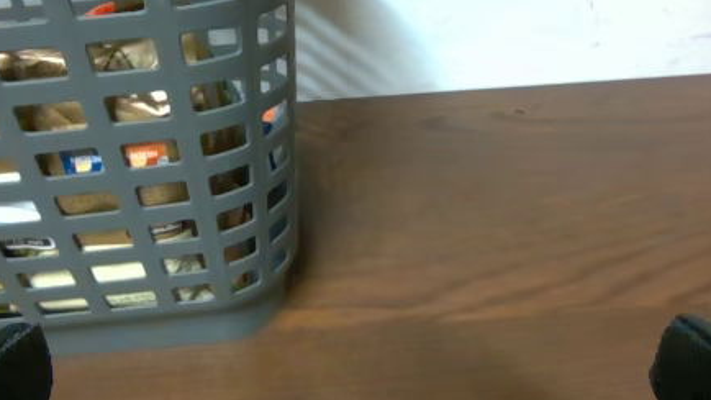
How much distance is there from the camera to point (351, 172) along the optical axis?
0.489 m

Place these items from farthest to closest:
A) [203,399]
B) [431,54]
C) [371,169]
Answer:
1. [431,54]
2. [371,169]
3. [203,399]

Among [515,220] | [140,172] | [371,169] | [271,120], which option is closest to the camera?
[140,172]

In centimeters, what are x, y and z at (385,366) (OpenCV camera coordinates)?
(1.7, 9.4, 30.8)

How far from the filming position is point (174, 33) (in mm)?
204

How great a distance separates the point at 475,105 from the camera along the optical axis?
591 mm

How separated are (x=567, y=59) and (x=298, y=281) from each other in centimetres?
43.0

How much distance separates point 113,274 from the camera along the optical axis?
0.920 feet

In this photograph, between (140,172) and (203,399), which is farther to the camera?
(203,399)

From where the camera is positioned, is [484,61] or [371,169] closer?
[371,169]

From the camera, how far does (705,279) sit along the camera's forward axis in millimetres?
349

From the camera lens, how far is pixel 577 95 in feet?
1.955

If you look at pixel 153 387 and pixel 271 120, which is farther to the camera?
pixel 153 387

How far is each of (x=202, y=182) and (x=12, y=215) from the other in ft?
0.306

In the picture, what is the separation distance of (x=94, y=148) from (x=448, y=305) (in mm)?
227

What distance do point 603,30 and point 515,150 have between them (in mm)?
209

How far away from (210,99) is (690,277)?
1.052 feet

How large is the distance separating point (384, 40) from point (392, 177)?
194 mm

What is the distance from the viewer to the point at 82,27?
0.644 ft

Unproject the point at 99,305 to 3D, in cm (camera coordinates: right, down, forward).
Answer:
(-14.1, 5.8, 29.1)

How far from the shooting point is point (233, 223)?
0.285 m

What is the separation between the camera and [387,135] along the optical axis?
544mm

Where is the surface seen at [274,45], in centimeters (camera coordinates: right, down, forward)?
(-3.7, -7.1, 23.9)
